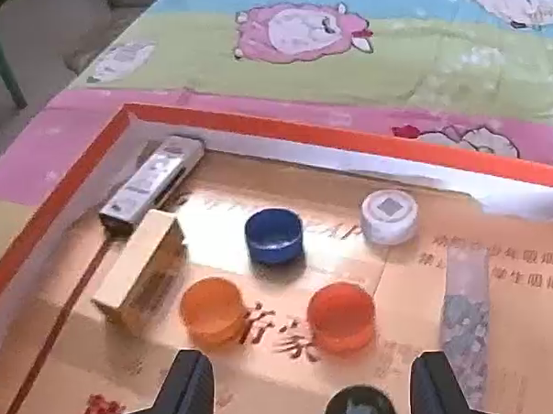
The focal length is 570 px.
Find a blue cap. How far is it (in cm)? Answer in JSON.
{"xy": [274, 235], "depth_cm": 28.3}
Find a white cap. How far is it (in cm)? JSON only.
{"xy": [389, 217], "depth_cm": 28.6}
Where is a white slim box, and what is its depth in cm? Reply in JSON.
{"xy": [153, 183], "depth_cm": 31.7}
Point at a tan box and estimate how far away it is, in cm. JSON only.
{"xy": [141, 281], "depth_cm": 26.8}
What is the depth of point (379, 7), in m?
0.473
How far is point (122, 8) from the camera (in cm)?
200.8
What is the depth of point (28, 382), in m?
0.251
